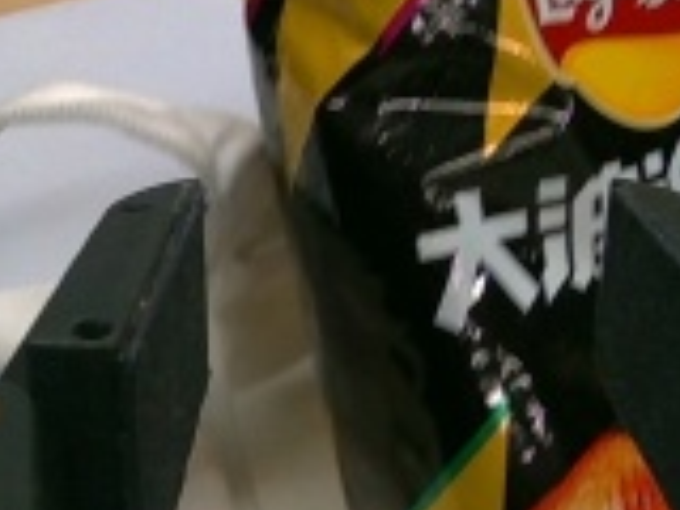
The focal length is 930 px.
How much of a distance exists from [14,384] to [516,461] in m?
0.11

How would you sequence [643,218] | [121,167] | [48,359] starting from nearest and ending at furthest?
[48,359] < [643,218] < [121,167]

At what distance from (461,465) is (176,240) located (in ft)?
0.30

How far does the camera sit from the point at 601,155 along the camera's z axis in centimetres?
16.6

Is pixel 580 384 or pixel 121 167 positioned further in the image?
pixel 121 167

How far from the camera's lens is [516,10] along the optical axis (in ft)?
0.53

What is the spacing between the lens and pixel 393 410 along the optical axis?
16.9 cm

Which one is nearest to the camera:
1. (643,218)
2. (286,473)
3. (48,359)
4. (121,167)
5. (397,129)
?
(48,359)

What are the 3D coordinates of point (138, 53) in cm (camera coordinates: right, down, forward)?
(-8.6, -8.6, 38.5)

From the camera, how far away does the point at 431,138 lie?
0.16 metres

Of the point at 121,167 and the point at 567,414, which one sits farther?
the point at 121,167

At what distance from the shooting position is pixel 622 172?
168 millimetres

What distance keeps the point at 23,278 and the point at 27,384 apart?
0.24m

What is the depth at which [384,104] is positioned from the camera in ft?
0.52

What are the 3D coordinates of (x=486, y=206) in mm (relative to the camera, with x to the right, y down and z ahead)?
(25, -9, 160)

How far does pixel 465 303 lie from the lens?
16.0 centimetres

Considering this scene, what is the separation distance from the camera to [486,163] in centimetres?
16.0

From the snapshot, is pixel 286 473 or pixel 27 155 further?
pixel 27 155

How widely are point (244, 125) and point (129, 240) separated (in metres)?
0.11

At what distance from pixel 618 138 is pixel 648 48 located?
0.02m

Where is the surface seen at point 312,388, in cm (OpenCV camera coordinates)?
(-0.8, 3.8, 26.8)

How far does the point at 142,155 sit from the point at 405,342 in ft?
0.67

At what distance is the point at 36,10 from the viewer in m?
0.40
